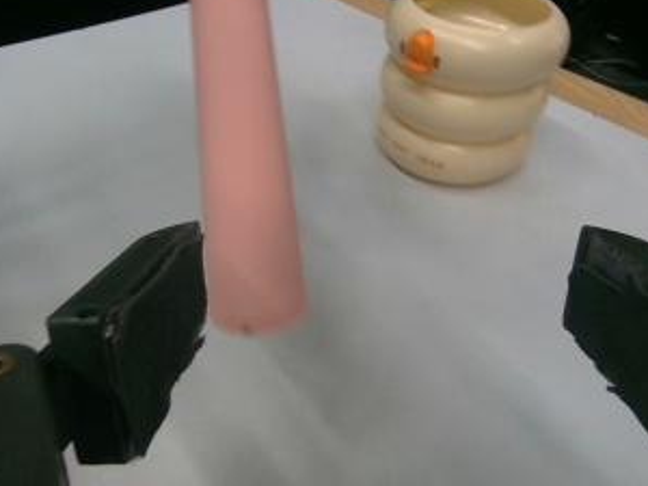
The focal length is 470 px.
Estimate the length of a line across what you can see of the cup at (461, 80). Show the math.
Actual size: about 9.6 cm
Opposite edges: (384, 65), (548, 97)
Size in the image = sqrt((548 - 384)^2 + (97 - 65)^2) = 167 px
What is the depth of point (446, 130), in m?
0.265
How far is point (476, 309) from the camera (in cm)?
23.2
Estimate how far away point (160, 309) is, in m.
0.075
